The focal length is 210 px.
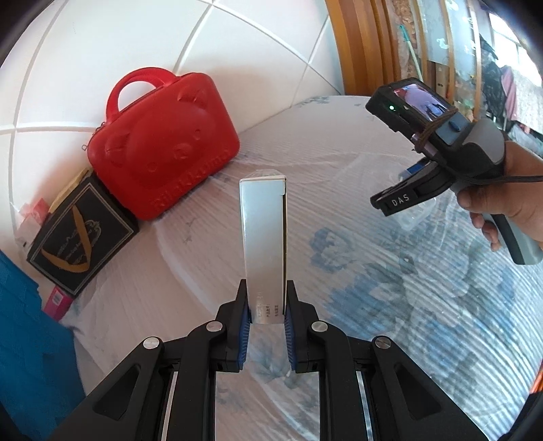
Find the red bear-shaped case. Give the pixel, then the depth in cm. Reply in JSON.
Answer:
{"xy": [163, 149], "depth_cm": 32.7}

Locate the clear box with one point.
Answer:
(412, 217)

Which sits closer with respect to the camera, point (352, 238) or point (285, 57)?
point (352, 238)

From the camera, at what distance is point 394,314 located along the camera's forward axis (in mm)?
191

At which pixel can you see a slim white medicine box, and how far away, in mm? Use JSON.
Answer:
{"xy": [264, 237], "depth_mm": 82}

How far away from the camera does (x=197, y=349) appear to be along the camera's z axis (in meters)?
0.063

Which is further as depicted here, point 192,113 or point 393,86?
point 192,113

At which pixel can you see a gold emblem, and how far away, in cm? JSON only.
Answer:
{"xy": [93, 230], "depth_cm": 33.5}

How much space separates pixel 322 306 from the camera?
0.741 ft

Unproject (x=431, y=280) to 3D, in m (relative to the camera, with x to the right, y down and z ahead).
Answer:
(0.204, 0.060, 0.197)

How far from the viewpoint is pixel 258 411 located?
0.538ft

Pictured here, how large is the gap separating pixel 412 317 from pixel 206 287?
0.892 ft

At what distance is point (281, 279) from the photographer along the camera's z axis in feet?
0.281

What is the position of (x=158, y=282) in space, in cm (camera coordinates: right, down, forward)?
(-18.3, 8.5, 31.2)

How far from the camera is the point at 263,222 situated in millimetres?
81

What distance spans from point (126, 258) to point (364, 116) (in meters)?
0.704

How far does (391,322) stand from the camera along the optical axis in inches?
7.39

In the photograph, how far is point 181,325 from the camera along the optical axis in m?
0.254

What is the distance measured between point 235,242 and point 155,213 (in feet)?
0.683

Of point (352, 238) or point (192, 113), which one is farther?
point (192, 113)

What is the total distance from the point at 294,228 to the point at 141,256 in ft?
1.002
